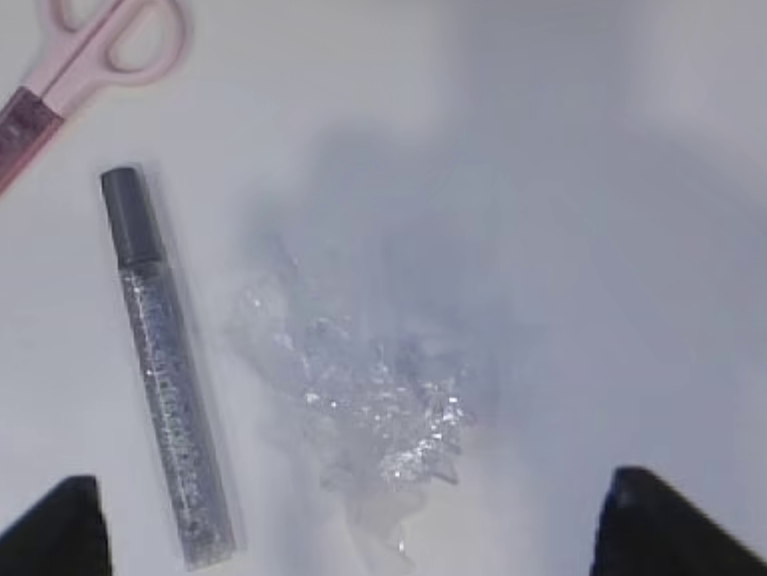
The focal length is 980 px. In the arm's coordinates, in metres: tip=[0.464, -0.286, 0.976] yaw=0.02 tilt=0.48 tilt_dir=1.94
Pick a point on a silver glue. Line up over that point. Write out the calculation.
Silver glue: pixel (168, 369)
Where the gripper would land: (441, 387)
Gap right in the picture ≈ -0.086 m
Gap up in the picture ≈ 0.007 m
Picture right, in the arm's axes = (cos(yaw), sin(yaw)) = (cos(0.02), sin(0.02)) = (1.000, 0.020)
Picture up, in the arm's axes = (-sin(yaw), cos(yaw)) = (-0.020, 1.000)
Move = gap right · picture right + gap up · picture up = -0.086 · (1.000, 0.020) + 0.007 · (-0.020, 1.000) = (-0.086, 0.005) m
Target = tip + move = (0.464, -0.286) + (-0.086, 0.005) = (0.378, -0.281) m
Distance to move = √((-0.086)² + 0.005²) = 0.086 m
Already lined up (within 0.02 m)? 0.086 ≥ 0.02, so no
